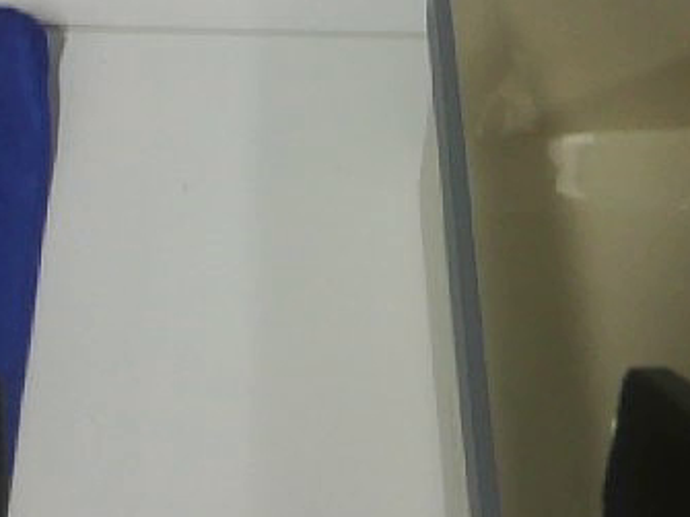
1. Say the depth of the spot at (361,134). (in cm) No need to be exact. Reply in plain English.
The depth of the spot at (361,134) is 50 centimetres.
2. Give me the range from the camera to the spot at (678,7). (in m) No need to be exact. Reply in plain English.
The camera sees the spot at (678,7) at a depth of 0.39 metres.
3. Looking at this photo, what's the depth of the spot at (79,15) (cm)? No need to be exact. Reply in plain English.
The spot at (79,15) is at a depth of 51 centimetres.
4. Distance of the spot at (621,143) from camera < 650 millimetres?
Yes
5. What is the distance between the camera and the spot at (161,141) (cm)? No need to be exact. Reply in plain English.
Looking through the camera, the spot at (161,141) is about 49 centimetres away.
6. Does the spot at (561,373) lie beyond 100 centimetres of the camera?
No
